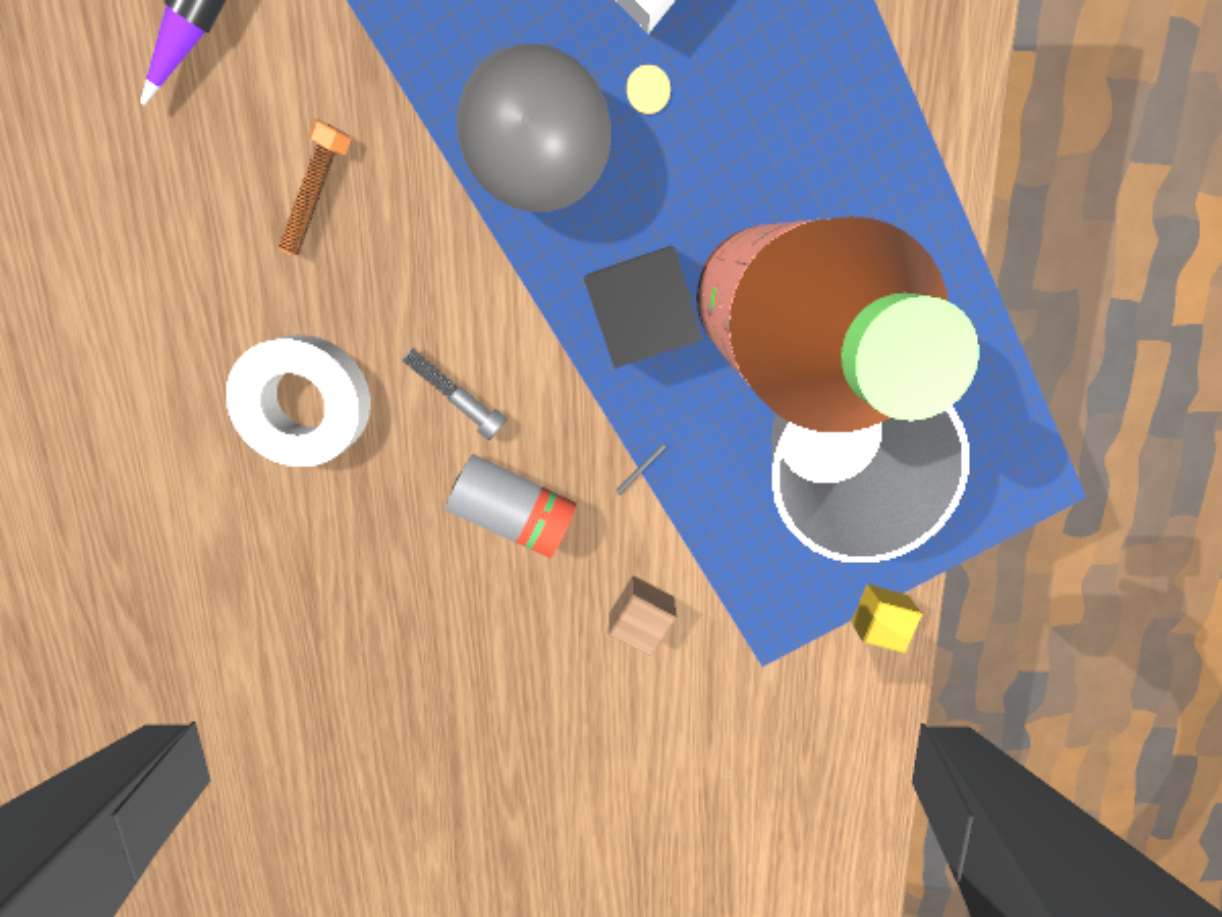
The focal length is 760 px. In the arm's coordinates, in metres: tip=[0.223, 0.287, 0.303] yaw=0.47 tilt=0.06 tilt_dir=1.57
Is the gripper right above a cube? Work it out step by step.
Cube: pixel (642, 616)
Going straight down, the gripper lands at: (607, 384)
Gap right in the image ≈ 0.018 m
Gap up in the image ≈ -0.123 m
Image right, in the arm's axes = (cos(yaw), sin(yaw)) = (cos(0.47), sin(0.47)) = (0.892, 0.453)
Image up, in the arm's axes = (-sin(yaw), cos(yaw)) = (-0.453, 0.892)
Move = gap right × image right + gap up × image up = 0.018 × (0.892, 0.453) + (-0.123) × (-0.453, 0.892) = (0.072, -0.102) m
Goal = tip + move = (0.223, 0.287) + (0.072, -0.102) = (0.295, 0.185) m
Distance to move = √(0.072² + (-0.102)²) = 0.125 m
Lined up (within 0.02 m)? 0.125 ≥ 0.02, so no
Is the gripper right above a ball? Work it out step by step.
Ball: pixel (534, 127)
Going straight down, the gripper lands at: (607, 384)
Gap right in the image ≈ -0.027 m
Gap up in the image ≈ 0.115 m
Image right, in the arm's axes = (cos(yaw), sin(yaw)) = (cos(0.47), sin(0.47)) = (0.892, 0.453)
Image up, in the arm's axes = (-sin(yaw), cos(yaw)) = (-0.453, 0.892)
Move = gap right × image right + gap up × image up = -0.027 × (0.892, 0.453) + 0.115 × (-0.453, 0.892) = (-0.076, 0.090) m
Goal = tip + move = (0.223, 0.287) + (-0.076, 0.090) = (0.147, 0.377) m
Distance to move = √((-0.076)² + 0.090²) = 0.118 m
Lined up (within 0.02 m)? 0.118 ≥ 0.02, so no
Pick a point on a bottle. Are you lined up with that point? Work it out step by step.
Bottle: pixel (813, 312)
Going straight down, the gripper lands at: (607, 384)
Gap right in the image ≈ 0.062 m
Gap up in the image ≈ 0.054 m
Image right, in the arm's axes = (cos(yaw), sin(yaw)) = (cos(0.47), sin(0.47)) = (0.892, 0.453)
Image up, in the arm's axes = (-sin(yaw), cos(yaw)) = (-0.453, 0.892)
Move = gap right × image right + gap up × image up = 0.062 × (0.892, 0.453) + 0.054 × (-0.453, 0.892) = (0.031, 0.076) m
Goal = tip + move = (0.223, 0.287) + (0.031, 0.076) = (0.254, 0.363) m
Distance to move = √(0.031² + 0.076²) = 0.082 m
Lined up (within 0.02 m)? 0.082 ≥ 0.02, so no
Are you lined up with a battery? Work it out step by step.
Battery: pixel (510, 506)
Going straight down, the gripper lands at: (607, 384)
Gap right in the image ≈ -0.050 m
Gap up in the image ≈ -0.058 m
Image right, in the arm's axes = (cos(yaw), sin(yaw)) = (cos(0.47), sin(0.47)) = (0.892, 0.453)
Image up, in the arm's axes = (-sin(yaw), cos(yaw)) = (-0.453, 0.892)
Move = gap right × image right + gap up × image up = -0.050 × (0.892, 0.453) + (-0.058) × (-0.453, 0.892) = (-0.018, -0.074) m
Goal = tip + move = (0.223, 0.287) + (-0.018, -0.074) = (0.205, 0.213) m
Distance to move = √((-0.018)² + (-0.074)²) = 0.076 m
Lined up (within 0.02 m)? 0.076 ≥ 0.02, so no
